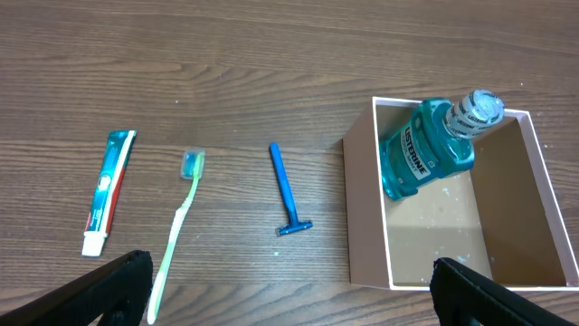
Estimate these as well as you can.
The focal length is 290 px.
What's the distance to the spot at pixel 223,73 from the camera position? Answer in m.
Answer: 0.41 m
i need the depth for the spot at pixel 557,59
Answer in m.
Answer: 0.51 m
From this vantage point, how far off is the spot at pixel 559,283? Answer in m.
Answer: 0.29 m
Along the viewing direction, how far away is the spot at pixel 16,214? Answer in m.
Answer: 0.31 m
